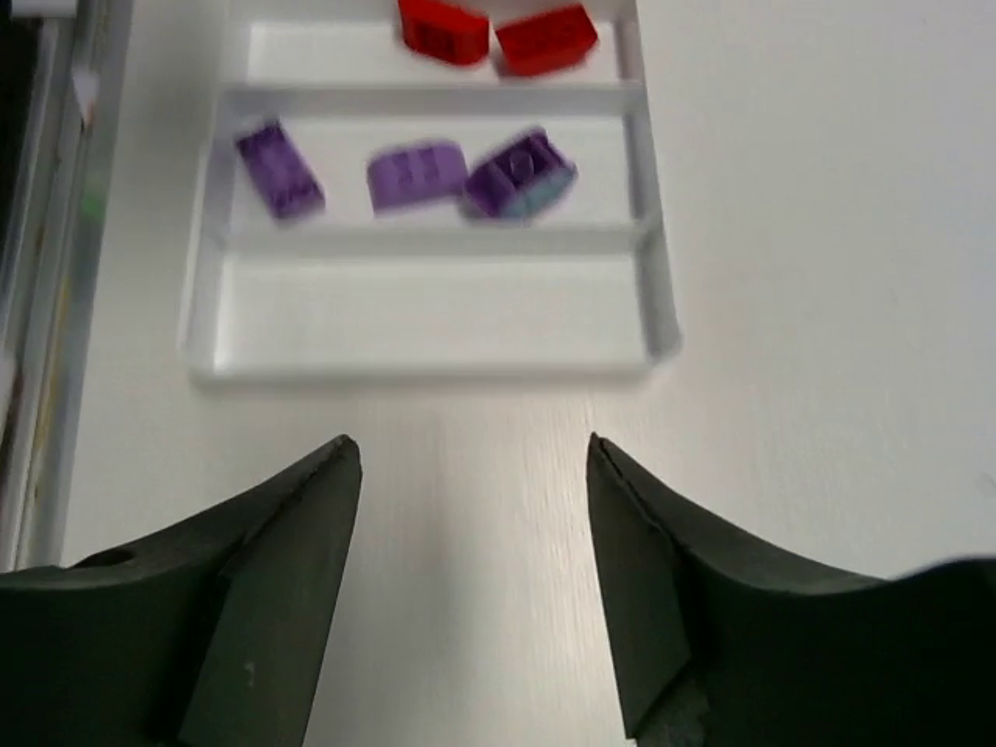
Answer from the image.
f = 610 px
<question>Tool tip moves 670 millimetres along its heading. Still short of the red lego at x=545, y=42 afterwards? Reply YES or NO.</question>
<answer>NO</answer>
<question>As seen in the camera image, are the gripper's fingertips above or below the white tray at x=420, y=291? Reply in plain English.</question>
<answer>The gripper's fingertips appear below the white tray at x=420, y=291 in the camera image.</answer>
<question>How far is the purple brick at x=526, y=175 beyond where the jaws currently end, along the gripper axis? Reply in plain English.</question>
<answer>Ignoring sideways offset, the purple brick at x=526, y=175 is ahead of the fingertips along the gripper's axis by 229 millimetres.</answer>
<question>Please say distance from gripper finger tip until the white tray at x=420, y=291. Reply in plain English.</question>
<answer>The separation between the fingertips and the white tray measures 236 millimetres.</answer>
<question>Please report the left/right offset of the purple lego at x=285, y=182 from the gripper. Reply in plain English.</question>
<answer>Taken left-right from the claw, the purple lego at x=285, y=182 is located 123 millimetres to the left.</answer>
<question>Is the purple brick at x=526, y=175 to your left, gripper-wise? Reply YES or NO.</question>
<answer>NO</answer>
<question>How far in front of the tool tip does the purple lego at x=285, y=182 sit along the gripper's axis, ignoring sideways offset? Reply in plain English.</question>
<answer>The approach-axis offset between the TCP and the purple lego at x=285, y=182 is 240 millimetres.</answer>
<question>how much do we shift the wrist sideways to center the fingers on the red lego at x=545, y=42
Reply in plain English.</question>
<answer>In the left-right direction, the red lego at x=545, y=42 is displaced from the claw by 34 millimetres to the right.</answer>
